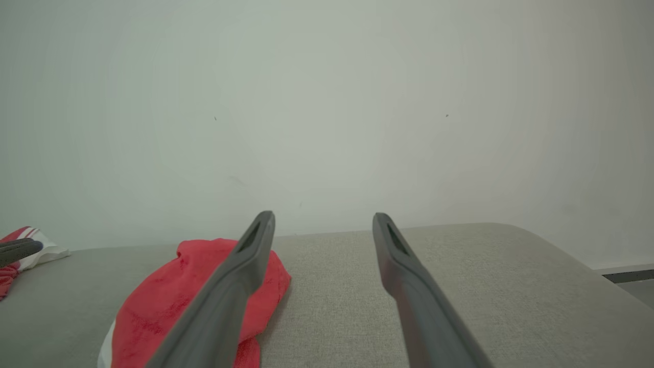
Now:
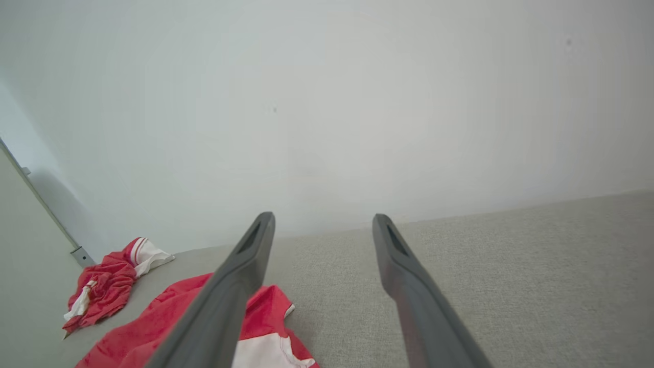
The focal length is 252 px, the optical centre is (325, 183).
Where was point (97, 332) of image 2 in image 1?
out of view
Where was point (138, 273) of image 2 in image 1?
[21, 266]
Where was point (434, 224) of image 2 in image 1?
[344, 234]
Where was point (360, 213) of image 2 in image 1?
[283, 228]
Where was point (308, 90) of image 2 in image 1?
[253, 109]
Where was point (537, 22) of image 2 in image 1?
[428, 99]
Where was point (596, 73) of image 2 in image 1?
[461, 141]
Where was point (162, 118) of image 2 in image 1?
[85, 102]
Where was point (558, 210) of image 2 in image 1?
[429, 230]
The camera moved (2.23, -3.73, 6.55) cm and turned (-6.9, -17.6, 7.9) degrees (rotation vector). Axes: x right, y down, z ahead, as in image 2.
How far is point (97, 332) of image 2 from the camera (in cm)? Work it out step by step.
In image 1: out of view, so can't triangulate
Depth by eye ≈ 39.5 cm
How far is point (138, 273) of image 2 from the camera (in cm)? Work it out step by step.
In image 1: (21, 266)
Lens distortion: too large to triangulate
Depth by eye ≈ 54.7 cm
